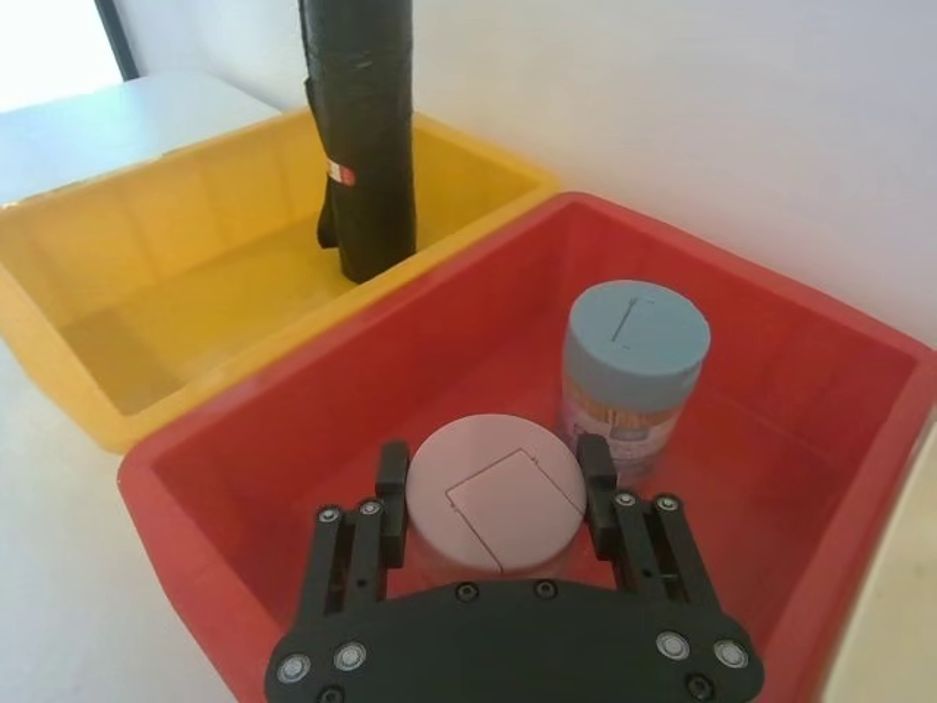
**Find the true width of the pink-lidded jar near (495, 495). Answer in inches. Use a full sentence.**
For the pink-lidded jar near (495, 495), the width is 1.9 in.

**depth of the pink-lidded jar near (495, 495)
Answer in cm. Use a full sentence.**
The pink-lidded jar near (495, 495) lies at roughly 15.6 cm from the camera.

